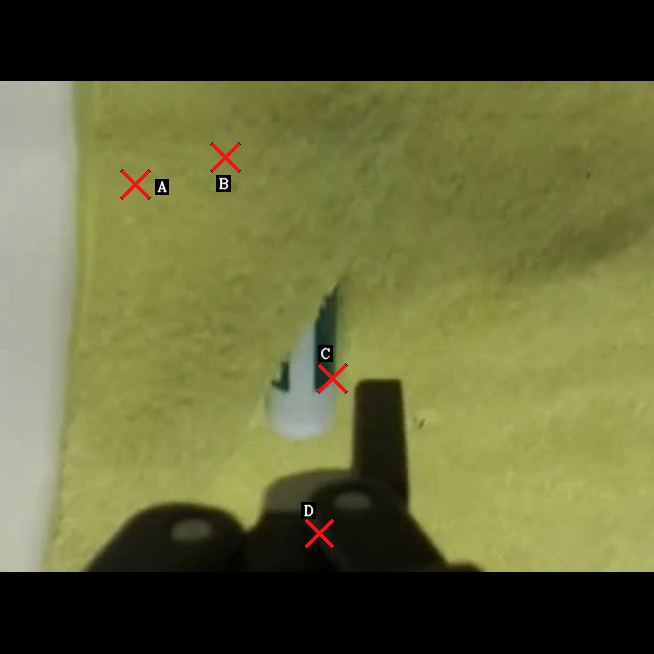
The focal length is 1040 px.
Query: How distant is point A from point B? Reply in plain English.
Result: Best guess: 2.1 centimetres.
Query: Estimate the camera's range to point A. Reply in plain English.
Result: Roughly 23.3 centimetres.
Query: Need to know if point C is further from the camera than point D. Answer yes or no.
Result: Yes
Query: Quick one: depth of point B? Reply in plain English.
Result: 22.8 centimetres from the camera.
